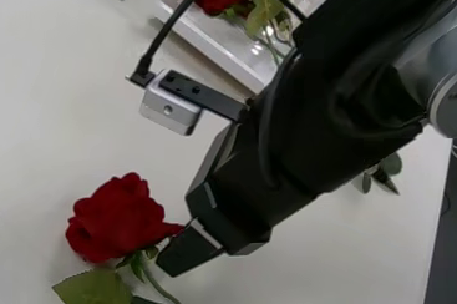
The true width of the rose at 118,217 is 76 millimeters.
